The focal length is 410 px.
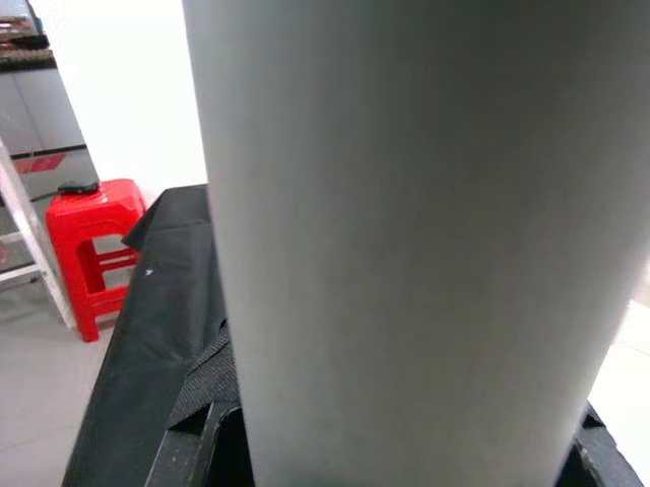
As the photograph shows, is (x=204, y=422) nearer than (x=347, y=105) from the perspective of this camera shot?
No

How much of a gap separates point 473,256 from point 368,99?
0.02 meters

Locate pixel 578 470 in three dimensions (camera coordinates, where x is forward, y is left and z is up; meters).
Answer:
(0.062, -0.038, -0.035)

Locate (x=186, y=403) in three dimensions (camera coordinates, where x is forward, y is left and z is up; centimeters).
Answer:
(6.8, 2.3, -2.7)

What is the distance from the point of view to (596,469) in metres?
0.06

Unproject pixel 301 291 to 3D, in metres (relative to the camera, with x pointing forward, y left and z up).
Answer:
(0.049, 0.003, -0.006)

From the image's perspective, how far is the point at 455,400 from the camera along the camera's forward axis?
51 millimetres

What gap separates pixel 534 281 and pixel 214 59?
0.137ft

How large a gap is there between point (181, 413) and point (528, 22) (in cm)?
6.9

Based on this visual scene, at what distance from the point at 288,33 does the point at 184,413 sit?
58 millimetres

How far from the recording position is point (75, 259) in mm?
1172

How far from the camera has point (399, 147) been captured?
0.04 metres

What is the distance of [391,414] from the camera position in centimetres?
5.3

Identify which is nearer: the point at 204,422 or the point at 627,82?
the point at 627,82

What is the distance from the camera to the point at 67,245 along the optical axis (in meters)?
1.15

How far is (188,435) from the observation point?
0.06m

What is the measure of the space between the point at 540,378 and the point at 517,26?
4.0 centimetres

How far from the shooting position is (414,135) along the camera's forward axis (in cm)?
3.9

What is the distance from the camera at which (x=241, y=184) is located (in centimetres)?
4.7
